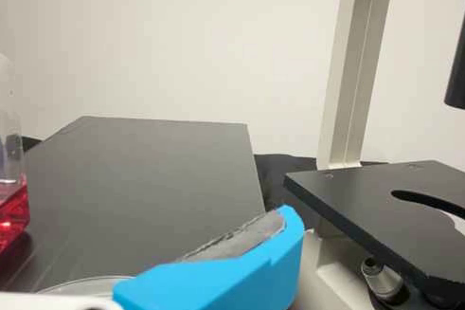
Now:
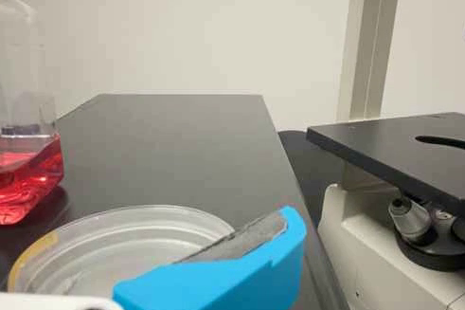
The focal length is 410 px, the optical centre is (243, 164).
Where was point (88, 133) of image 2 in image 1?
[64, 164]
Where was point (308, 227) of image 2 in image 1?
hidden
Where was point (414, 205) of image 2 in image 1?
[385, 267]
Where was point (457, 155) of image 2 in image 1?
[431, 216]
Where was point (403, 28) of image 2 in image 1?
[390, 61]
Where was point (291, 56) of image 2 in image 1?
[279, 82]
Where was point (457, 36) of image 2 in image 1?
[443, 72]
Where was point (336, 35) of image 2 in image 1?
[325, 64]
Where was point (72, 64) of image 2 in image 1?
[59, 78]
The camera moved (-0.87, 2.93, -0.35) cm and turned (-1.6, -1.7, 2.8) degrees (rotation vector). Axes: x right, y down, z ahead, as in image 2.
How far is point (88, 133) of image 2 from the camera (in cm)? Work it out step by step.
Same point in image 1: (64, 164)
Lens distortion: small
With the camera's turn undone = (64, 164) rotated by (1.6, 1.7, -2.8) degrees = (78, 161)
Disparity in y = 161 − 133 = 28 px
Pixels from centre = 161 − 164 = -3 px
Depth = (focal length × move down − pixels from centre × move ahead) / disparity = (410 × 2.93 − (-3) × (-0.35)) / 28 = (1201.3 − 1.05) / 28 = 1200.25 / 28 = 42.9 cm
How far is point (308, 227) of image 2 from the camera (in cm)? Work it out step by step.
Same point in image 1: hidden, so can't triangulate
Estimated depth ≈ 24.0 cm
